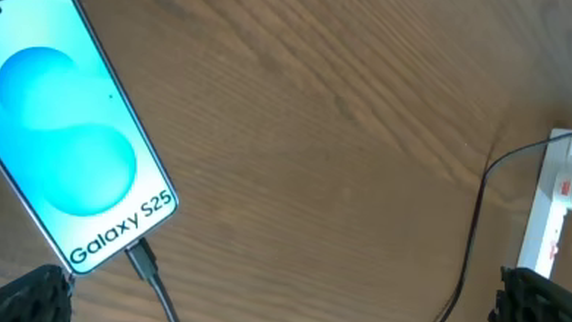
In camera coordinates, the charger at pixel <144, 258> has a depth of 28.7 cm.
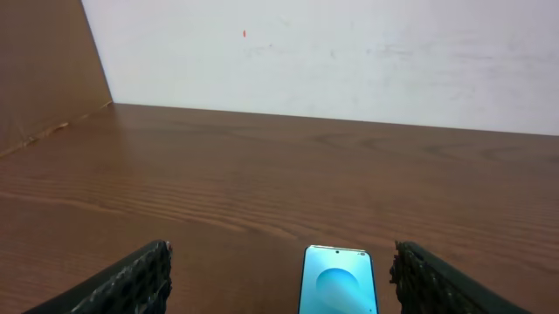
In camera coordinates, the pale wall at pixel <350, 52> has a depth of 54.3 cm.
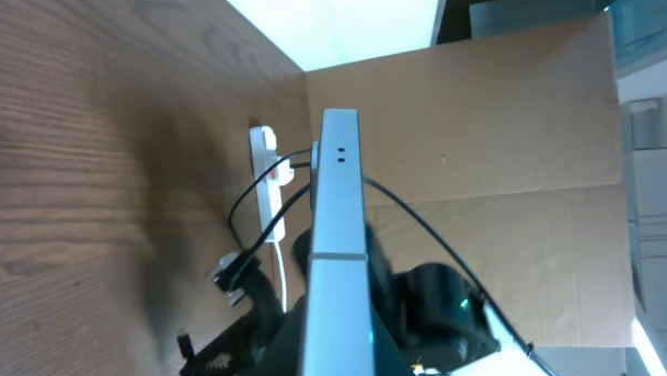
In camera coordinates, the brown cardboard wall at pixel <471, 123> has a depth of 93.1 cm.
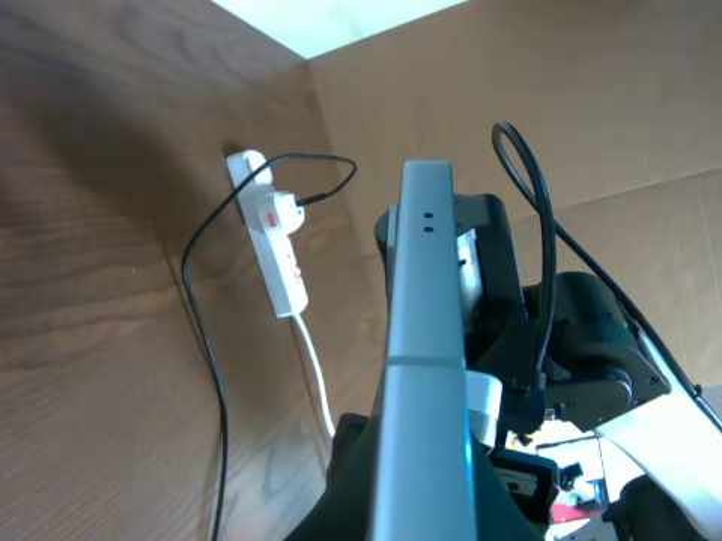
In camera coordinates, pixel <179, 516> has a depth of 39.7 cm.
